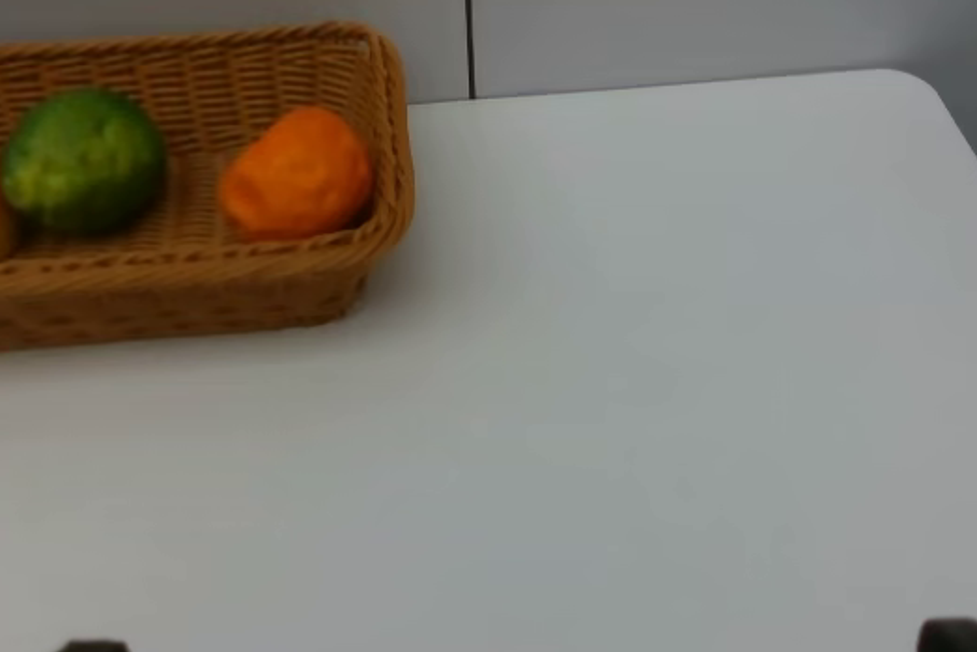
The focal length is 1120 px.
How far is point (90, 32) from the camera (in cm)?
64.2
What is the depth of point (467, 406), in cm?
51.9
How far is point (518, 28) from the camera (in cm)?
66.9
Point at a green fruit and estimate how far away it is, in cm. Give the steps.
Pixel: (83, 159)
Endpoints: (83, 88), (83, 234)
Size in the image = 234 - 88 = 146 px
Real size ~ 7.2 cm
Distance from the camera = focal length * real size / size in the image = 1120 * 7.2 / 146 = 55.2 cm
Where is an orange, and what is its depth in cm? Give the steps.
Pixel: (297, 184)
Endpoints: (243, 234), (356, 133)
Size in the image = sqrt((356 - 243)**2 + (234 - 133)**2) = 152 px
Real size ~ 7.3 cm
Distance from the camera = focal length * real size / size in the image = 1120 * 7.3 / 152 = 53.8 cm
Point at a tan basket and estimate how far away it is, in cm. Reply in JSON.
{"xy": [178, 273], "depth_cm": 48.6}
